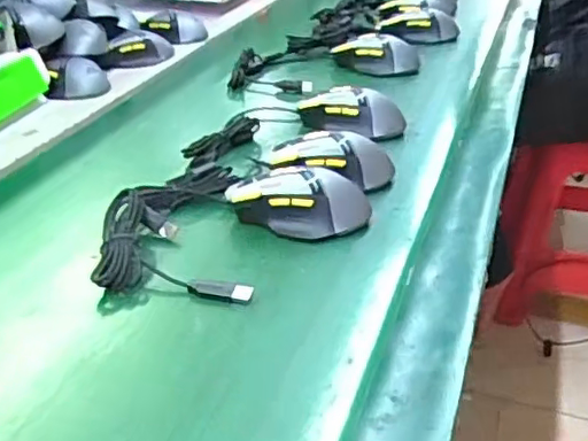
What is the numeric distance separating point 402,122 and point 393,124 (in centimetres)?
1.5

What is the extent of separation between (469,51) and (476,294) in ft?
2.006

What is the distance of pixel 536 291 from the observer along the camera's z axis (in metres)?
1.489

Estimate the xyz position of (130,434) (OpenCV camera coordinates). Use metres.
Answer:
(-0.094, 0.123, 0.395)

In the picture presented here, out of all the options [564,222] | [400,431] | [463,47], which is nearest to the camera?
[400,431]

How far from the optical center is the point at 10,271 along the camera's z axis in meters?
0.520

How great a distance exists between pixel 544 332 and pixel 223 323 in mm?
1178

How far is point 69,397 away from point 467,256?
0.977 feet

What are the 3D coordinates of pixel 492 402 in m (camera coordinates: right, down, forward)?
(0.389, 0.357, 1.345)

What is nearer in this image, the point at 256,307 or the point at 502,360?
the point at 256,307

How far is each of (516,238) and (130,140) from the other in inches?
38.23

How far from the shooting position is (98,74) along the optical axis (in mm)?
808

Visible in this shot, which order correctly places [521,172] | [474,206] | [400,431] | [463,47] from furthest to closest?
[521,172], [463,47], [474,206], [400,431]

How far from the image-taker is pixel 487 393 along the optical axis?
53.51 inches

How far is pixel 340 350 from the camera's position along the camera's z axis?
0.443 meters

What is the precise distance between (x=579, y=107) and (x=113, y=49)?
2.845ft

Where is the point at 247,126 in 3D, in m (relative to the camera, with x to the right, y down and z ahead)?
(-0.048, -0.096, 0.699)

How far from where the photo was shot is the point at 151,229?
553mm

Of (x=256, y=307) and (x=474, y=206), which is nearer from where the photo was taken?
(x=256, y=307)

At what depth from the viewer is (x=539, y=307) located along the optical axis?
150.5 cm

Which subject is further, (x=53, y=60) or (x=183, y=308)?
(x=53, y=60)

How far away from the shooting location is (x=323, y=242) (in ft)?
1.777

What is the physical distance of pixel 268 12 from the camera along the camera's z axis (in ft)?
3.647
